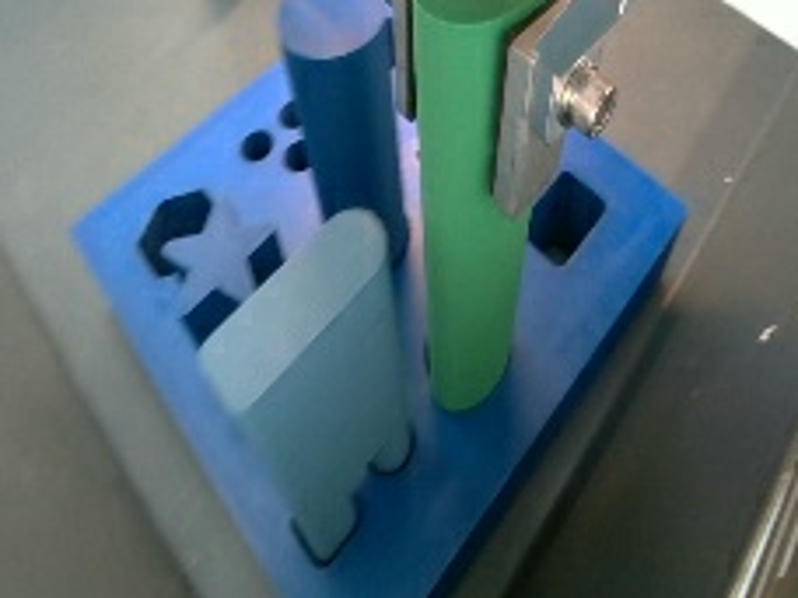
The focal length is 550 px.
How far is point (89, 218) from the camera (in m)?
0.288
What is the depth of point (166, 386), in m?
0.242
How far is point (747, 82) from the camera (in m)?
0.396
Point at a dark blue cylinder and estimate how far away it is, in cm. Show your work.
Position in the image: (334, 26)
Opposite edges: (301, 120), (392, 113)
Span in the image = √((392 - 301)² + (120 - 113)²) = 91 px
Physical span ≈ 3.4 cm
Depth = focal length · physical span / span in the image = 550 · 3.4 / 91 = 20.5 cm
